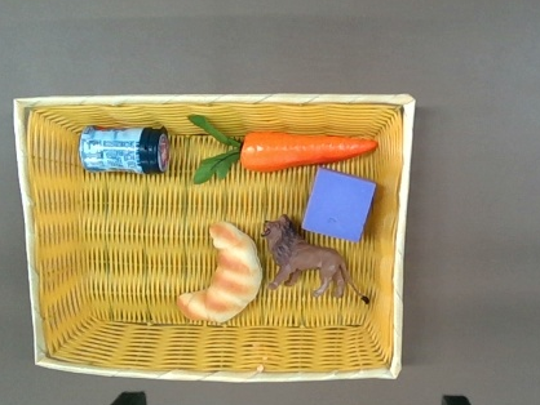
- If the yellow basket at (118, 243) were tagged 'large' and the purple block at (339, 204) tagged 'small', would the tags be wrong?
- No
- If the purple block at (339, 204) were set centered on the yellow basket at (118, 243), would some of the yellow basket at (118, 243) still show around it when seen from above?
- Yes
